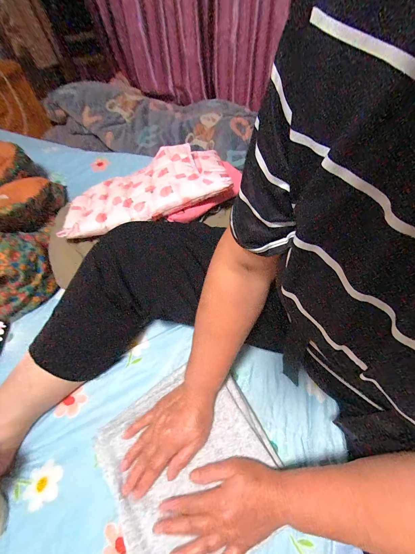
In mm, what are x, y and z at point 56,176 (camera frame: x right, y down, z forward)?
(-451, -300, 767)

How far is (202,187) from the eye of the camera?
49.5 cm

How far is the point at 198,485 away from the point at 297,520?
13.0 centimetres

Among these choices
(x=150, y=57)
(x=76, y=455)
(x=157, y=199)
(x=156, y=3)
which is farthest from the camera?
(x=150, y=57)

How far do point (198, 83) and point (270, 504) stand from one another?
188.7cm

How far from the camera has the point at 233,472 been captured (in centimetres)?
33.9

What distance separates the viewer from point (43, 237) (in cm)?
56.0

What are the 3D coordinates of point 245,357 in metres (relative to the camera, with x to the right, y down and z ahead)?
(0.068, 0.143, 0.459)

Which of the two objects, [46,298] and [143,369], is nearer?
[143,369]

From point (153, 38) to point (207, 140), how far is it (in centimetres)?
47.4

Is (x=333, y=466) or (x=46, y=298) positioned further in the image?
(x=46, y=298)

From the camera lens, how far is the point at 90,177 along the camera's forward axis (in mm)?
775

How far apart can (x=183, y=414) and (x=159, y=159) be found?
0.522 meters

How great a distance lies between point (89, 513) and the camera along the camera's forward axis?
14.38 inches

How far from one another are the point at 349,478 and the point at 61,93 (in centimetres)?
218.7

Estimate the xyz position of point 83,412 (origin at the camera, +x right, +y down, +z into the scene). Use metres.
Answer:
(-0.211, 0.230, 0.438)

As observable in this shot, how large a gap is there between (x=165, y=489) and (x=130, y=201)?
19.44 inches

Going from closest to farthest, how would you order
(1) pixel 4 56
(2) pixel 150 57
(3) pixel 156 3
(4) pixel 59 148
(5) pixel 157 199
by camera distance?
(5) pixel 157 199, (4) pixel 59 148, (3) pixel 156 3, (2) pixel 150 57, (1) pixel 4 56

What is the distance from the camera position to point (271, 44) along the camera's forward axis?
1.218 m

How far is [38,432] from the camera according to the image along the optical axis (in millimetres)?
432

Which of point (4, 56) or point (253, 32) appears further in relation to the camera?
point (4, 56)

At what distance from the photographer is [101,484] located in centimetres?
38.4

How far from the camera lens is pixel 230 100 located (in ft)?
4.909
